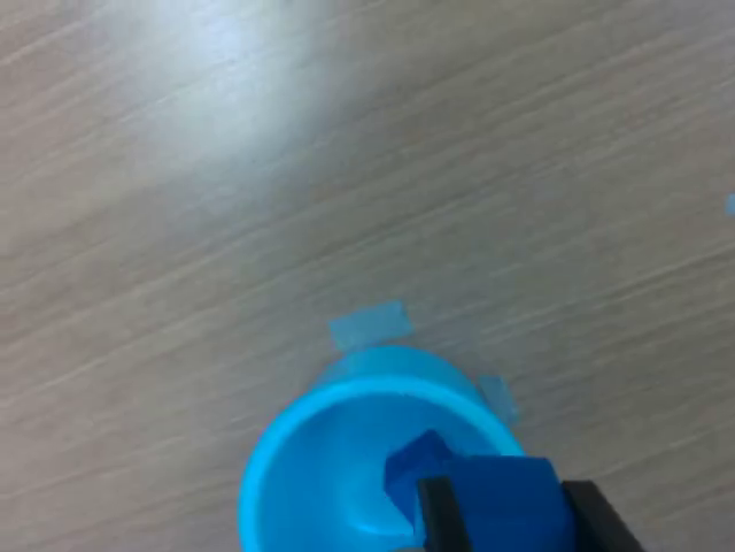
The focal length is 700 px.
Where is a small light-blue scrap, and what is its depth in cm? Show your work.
Pixel: (376, 324)
Edges: (332, 337), (407, 315)
Size in the image = √((407 - 332)² + (337 - 315)²) = 78 px
Actual size ≈ 3.3 cm
Depth = focal length · actual size / size in the image = 700 · 3.3 / 78 = 29.6 cm
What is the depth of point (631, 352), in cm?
29.1
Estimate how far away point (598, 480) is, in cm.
30.1
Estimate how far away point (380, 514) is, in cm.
30.2
